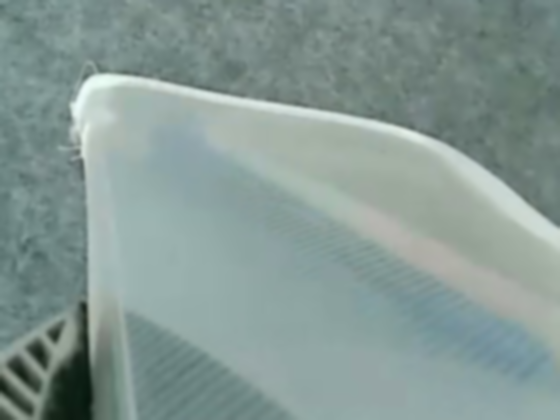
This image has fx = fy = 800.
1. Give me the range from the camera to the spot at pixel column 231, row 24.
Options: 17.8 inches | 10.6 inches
10.6 inches
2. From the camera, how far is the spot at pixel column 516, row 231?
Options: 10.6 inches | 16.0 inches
10.6 inches
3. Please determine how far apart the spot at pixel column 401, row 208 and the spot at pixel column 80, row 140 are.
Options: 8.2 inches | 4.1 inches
4.1 inches
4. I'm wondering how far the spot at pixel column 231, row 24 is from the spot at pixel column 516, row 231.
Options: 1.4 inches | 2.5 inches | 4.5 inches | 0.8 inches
4.5 inches
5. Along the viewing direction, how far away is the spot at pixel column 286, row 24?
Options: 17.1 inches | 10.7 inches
10.7 inches
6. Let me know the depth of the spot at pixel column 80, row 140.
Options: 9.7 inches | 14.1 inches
9.7 inches
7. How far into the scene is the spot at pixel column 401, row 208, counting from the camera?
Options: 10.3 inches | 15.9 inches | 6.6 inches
10.3 inches
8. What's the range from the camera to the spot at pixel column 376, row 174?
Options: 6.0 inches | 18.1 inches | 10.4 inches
10.4 inches
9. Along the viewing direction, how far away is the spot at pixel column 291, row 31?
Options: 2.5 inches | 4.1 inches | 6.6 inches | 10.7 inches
10.7 inches
